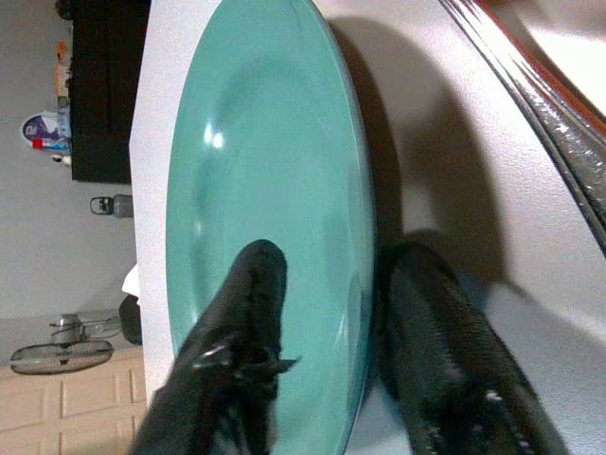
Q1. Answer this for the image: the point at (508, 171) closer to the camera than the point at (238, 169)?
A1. yes

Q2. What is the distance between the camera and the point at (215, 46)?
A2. 18.9cm

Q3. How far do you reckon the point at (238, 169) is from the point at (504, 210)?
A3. 14.5cm

